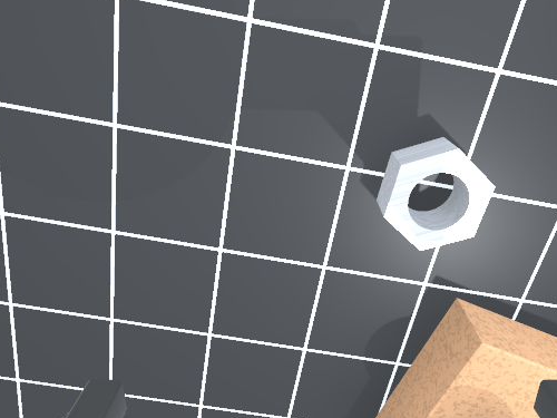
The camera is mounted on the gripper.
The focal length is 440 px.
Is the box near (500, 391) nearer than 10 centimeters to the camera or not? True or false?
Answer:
False
